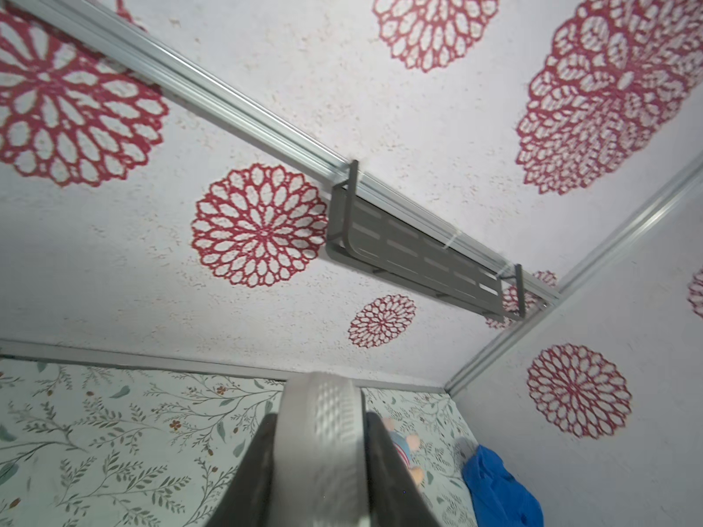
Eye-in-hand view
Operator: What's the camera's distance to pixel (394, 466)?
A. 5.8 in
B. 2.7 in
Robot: B
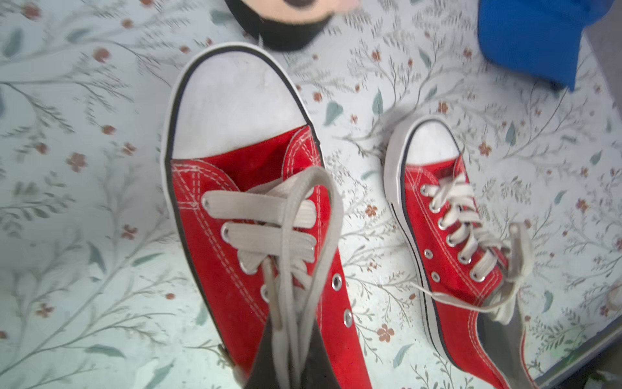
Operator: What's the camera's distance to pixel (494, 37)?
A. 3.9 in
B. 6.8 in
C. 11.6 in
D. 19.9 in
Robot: C
